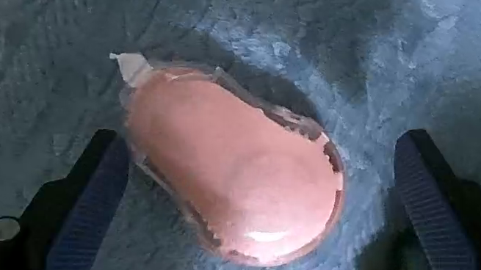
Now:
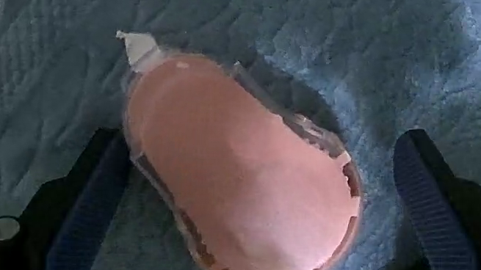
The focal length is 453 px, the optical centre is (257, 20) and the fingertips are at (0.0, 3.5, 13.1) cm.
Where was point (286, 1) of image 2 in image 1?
[257, 5]
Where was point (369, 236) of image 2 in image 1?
[357, 206]
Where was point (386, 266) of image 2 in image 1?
[378, 233]
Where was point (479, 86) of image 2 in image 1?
[444, 58]
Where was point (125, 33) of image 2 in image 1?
[117, 54]
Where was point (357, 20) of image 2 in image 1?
[322, 14]
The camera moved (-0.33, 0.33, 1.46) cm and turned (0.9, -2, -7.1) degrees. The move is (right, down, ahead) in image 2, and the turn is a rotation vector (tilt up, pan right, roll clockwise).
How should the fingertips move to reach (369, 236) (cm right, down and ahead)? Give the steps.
Same point in image 1: (357, 206)
Lens distortion: too large to triangulate
Depth by eye ≈ 12.0 cm
Right of the camera ≈ 3.3 cm
Down from the camera ≈ 6.4 cm
Offset = (right, down, depth) − fingertips = (3.3, 6.4, 12.0) − (0.0, 3.5, 13.1) = (3.3, 2.9, -1.1) cm
Between the fingers? no
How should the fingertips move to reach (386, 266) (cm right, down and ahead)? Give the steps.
Same point in image 1: (378, 233)
Lens distortion: too large to triangulate
Depth by eye ≈ 12.0 cm
Right of the camera ≈ 4.0 cm
Down from the camera ≈ 7.6 cm
Offset = (right, down, depth) − fingertips = (4.0, 7.6, 12.0) − (0.0, 3.5, 13.1) = (4.0, 4.1, -1.1) cm
Between the fingers? no
